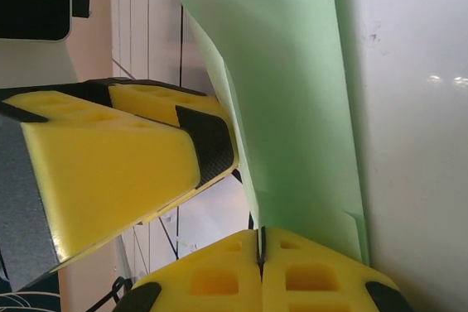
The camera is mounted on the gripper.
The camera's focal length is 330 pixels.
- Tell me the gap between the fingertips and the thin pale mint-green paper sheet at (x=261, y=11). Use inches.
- about 2.9 in
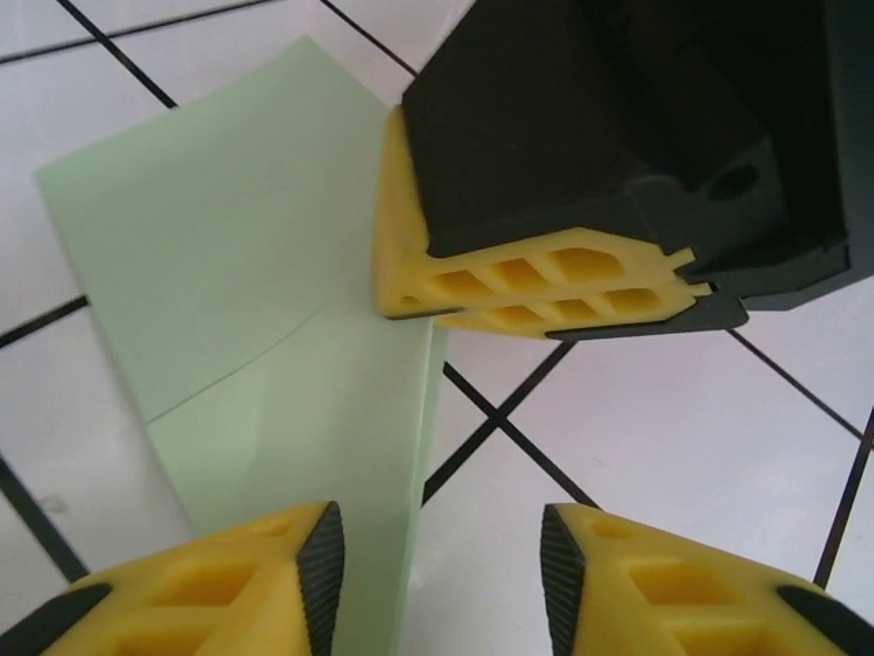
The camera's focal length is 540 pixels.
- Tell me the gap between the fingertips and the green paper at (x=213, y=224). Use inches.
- about 4.8 in
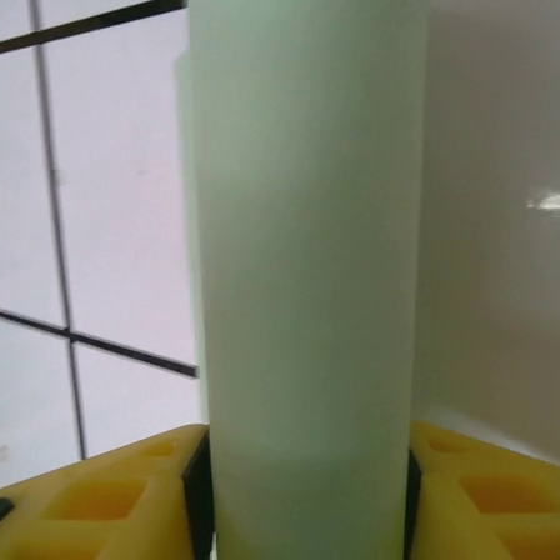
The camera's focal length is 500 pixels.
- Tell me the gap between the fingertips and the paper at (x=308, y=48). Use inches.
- about 2.7 in
